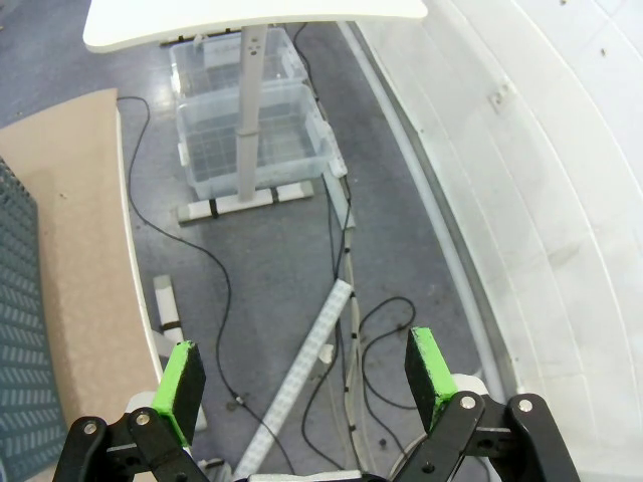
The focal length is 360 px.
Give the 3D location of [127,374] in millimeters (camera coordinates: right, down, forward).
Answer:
(-175, 110, 286)

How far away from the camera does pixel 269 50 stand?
1.50m

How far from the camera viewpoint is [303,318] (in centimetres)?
122.1

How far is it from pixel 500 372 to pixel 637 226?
81.8cm

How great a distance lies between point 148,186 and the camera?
4.144 ft

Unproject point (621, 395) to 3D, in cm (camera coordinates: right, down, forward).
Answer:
(85.5, 40.7, 72.5)

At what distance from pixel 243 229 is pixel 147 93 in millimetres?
806

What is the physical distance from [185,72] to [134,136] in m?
0.37

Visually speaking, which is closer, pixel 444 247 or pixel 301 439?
pixel 301 439

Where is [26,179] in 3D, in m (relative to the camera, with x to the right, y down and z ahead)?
(-0.341, -0.085, 0.318)

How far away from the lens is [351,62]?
166.8cm

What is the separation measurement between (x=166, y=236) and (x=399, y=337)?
90.2cm

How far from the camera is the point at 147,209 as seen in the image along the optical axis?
4.054 feet

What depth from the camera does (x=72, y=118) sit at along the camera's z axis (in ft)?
1.15

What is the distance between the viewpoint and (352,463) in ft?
3.57

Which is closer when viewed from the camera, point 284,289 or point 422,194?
point 284,289

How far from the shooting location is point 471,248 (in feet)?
4.38

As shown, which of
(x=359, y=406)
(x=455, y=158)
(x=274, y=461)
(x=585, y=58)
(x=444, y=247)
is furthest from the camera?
(x=444, y=247)

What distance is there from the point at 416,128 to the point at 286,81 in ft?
1.92

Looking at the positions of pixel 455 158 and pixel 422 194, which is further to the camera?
pixel 422 194

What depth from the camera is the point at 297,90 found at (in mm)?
1366

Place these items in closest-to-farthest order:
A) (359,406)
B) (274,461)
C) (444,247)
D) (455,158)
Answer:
(274,461) < (359,406) < (455,158) < (444,247)

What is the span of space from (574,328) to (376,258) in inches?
29.16
